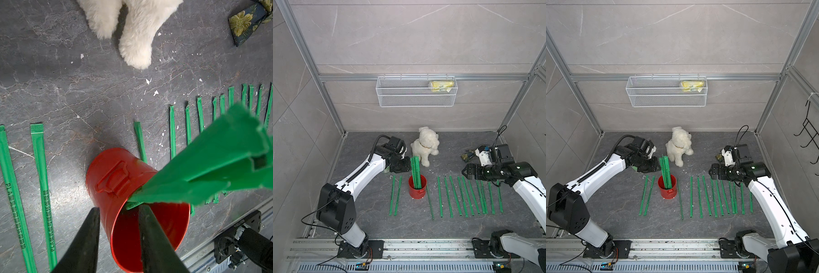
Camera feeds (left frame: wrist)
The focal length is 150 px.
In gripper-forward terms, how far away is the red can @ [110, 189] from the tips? 4.9 centimeters in the pointing direction.
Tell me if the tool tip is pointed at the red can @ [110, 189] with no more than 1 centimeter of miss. No
